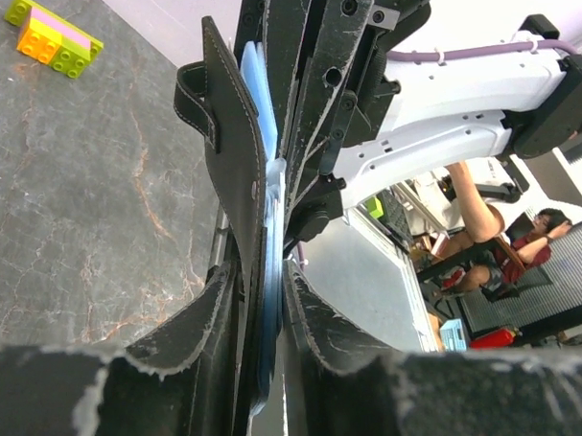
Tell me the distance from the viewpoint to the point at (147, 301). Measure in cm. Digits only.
37.0

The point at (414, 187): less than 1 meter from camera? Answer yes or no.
no

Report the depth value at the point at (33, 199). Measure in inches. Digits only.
13.1

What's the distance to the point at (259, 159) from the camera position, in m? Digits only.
0.131

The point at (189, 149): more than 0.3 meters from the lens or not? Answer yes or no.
yes

